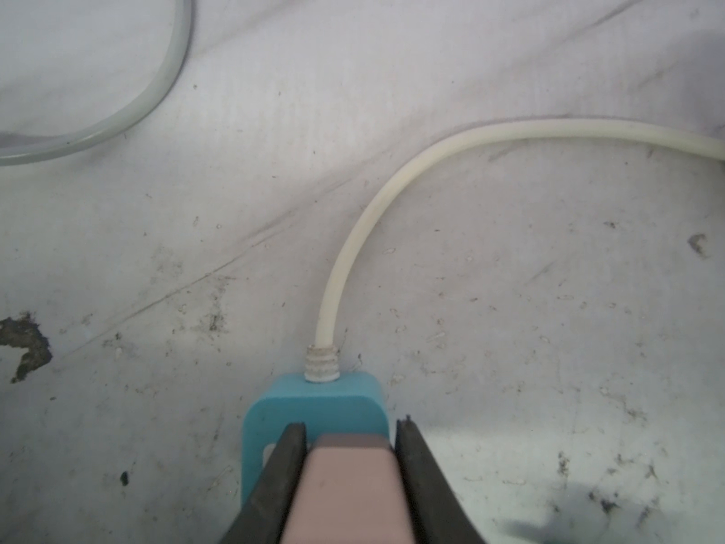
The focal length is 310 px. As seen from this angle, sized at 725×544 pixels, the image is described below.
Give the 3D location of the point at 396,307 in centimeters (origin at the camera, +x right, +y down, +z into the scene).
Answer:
(1.4, 1.4, 13.5)

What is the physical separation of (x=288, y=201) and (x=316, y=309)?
48 millimetres

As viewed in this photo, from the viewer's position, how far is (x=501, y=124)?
5.58 inches

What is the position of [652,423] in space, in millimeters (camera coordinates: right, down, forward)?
(118, 58, 133)

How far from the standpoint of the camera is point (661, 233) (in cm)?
14.0

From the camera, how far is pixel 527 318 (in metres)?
0.14

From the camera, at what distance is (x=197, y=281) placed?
0.14 m

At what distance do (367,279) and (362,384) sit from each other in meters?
0.04

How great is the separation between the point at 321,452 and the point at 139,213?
0.424 feet

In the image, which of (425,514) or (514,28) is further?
(514,28)

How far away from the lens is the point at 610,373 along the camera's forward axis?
0.13 meters

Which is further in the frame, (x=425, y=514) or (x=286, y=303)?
(x=286, y=303)

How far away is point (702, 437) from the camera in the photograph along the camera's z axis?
13.2cm

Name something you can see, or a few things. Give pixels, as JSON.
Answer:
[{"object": "pink plug", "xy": [351, 490]}]

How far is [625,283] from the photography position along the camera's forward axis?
0.453ft

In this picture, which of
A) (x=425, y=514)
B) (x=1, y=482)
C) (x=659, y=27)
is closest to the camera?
(x=425, y=514)

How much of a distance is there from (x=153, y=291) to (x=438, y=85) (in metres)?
0.16

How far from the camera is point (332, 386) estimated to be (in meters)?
0.11
